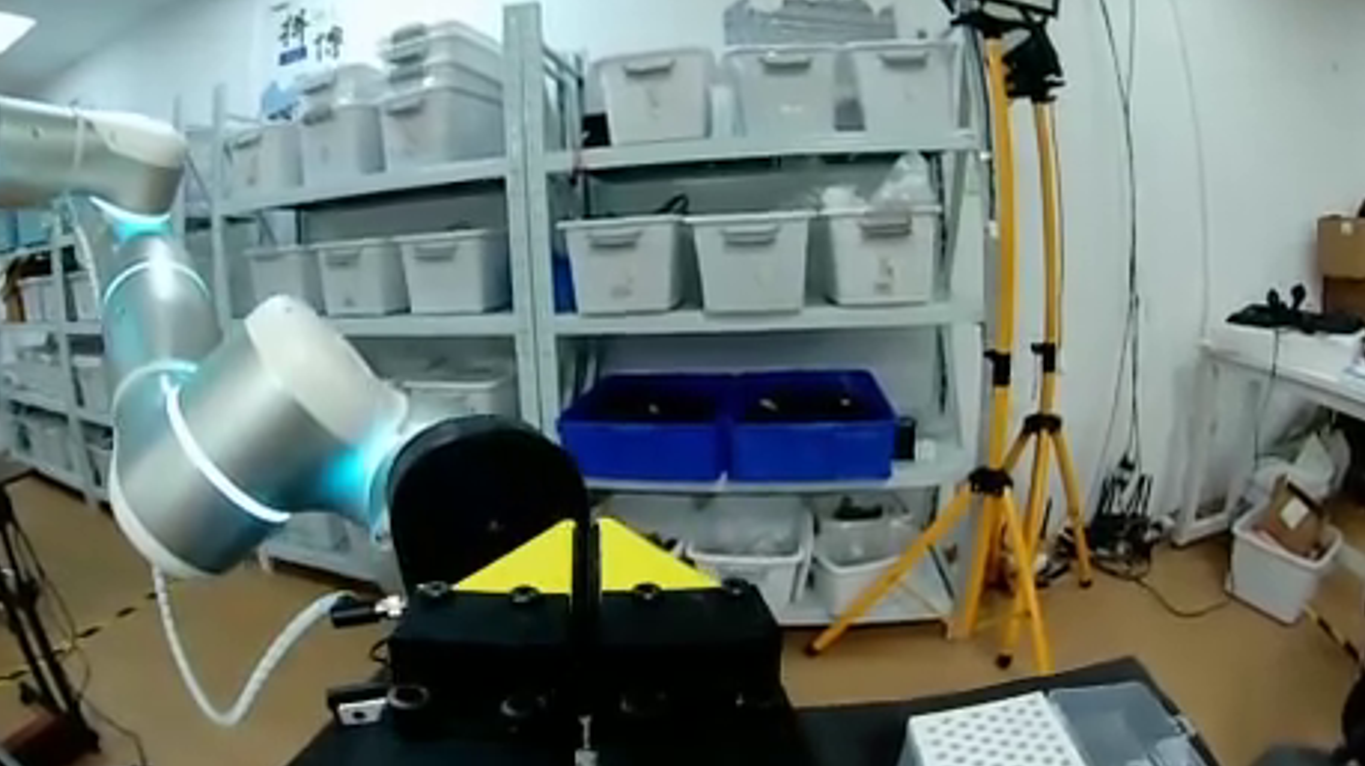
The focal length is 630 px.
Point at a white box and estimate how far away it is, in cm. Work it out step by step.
Position in the image: (752, 257)
Opposite edges: (698, 262), (806, 262)
Span in pixels = 806 - 698 = 108 px
Actual span ≈ 24.9 cm
Distance from the camera = focal length · actual span / span in pixels = 630 · 24.9 / 108 = 145.2 cm
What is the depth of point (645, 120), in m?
1.511
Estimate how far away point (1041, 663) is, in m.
1.024
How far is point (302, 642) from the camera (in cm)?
157.5
